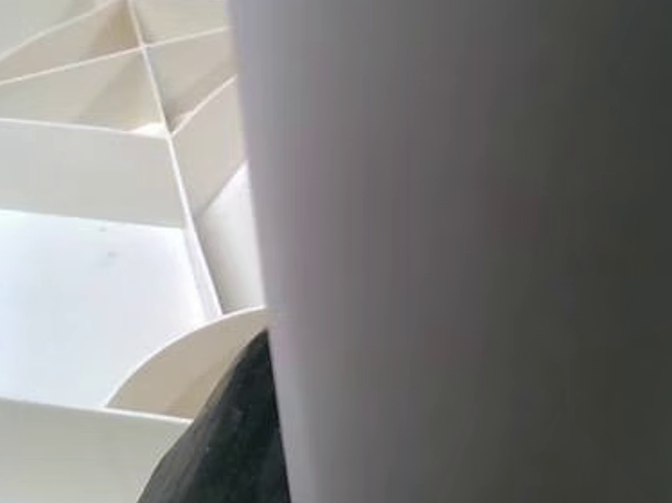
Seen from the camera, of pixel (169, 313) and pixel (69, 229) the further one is pixel (69, 229).
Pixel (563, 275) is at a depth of 4.9 centimetres.
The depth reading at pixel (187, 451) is 6.7 centimetres.
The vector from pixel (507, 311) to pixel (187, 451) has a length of 3.3 centimetres.
